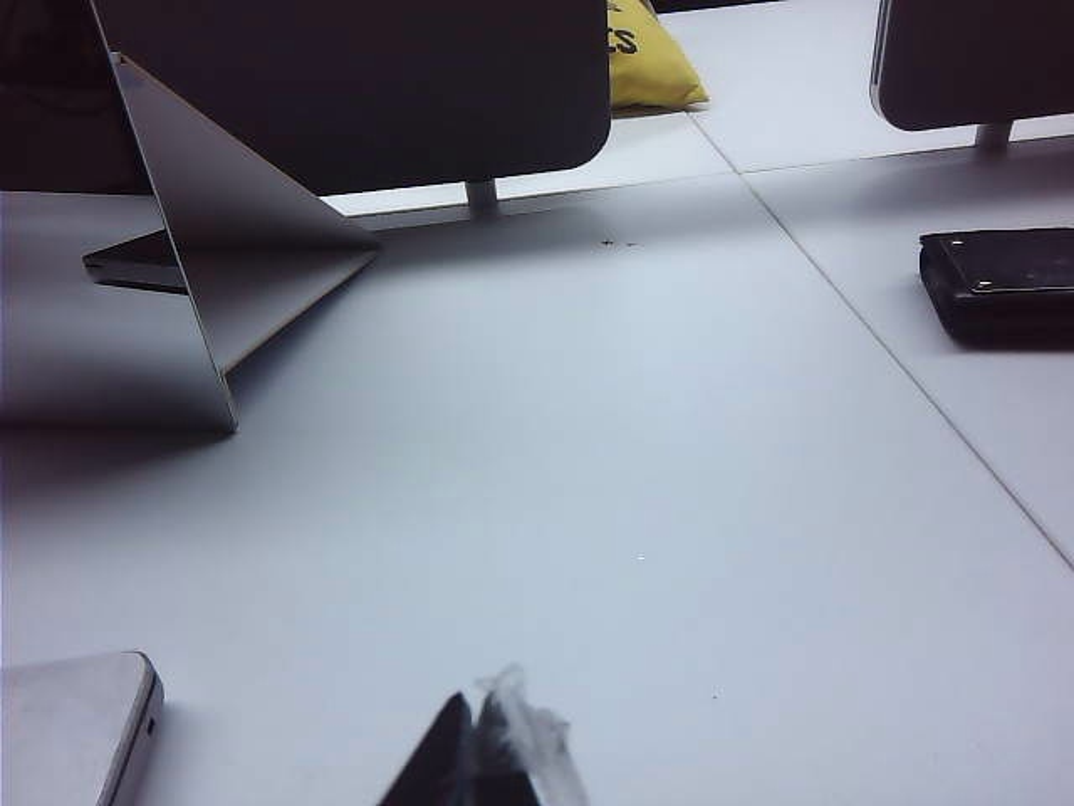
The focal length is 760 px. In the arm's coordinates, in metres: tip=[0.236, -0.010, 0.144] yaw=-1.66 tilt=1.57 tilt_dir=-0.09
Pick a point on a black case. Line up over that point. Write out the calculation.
Black case: pixel (999, 284)
Where the gripper would land: below the image
Gap right in the image: about 0.219 m
Gap up in the image: about 0.297 m
Image right, in the arm's axes = (cos(yaw), sin(yaw)) = (cos(-1.66), sin(-1.66)) = (-0.089, -0.996)
Image up, in the arm's axes = (-sin(yaw), cos(yaw)) = (0.996, -0.089)
Move = gap right * image right + gap up * image up = 0.219 * (-0.089, -0.996) + 0.297 * (0.996, -0.089) = (0.276, -0.245) m
New position = tip + move = (0.236, -0.010) + (0.276, -0.245) = (0.512, -0.255) m
Length of the move = sqrt(0.276^2 + (-0.245)^2) = 0.369 m
Lined up already (within 0.02 m)? 0.369 >= 0.02, so no
